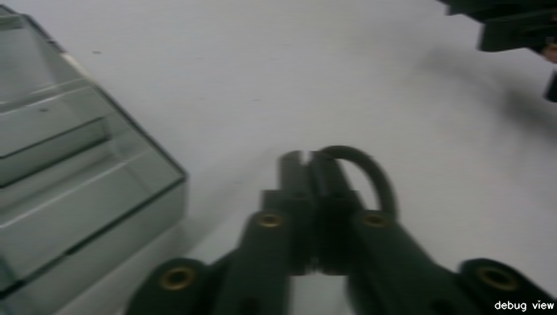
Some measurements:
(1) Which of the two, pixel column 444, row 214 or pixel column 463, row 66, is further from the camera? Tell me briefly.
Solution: I'd go with pixel column 463, row 66.
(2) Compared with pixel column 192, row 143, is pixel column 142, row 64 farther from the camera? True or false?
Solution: true
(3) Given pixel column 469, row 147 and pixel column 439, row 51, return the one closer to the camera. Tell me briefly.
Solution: It's pixel column 469, row 147.
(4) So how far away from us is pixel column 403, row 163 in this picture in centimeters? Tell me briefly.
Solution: It's roughly 20.7 cm from the lens.
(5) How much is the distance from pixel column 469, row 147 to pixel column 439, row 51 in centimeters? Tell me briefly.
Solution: Roughly 15.5 cm in a straight line.
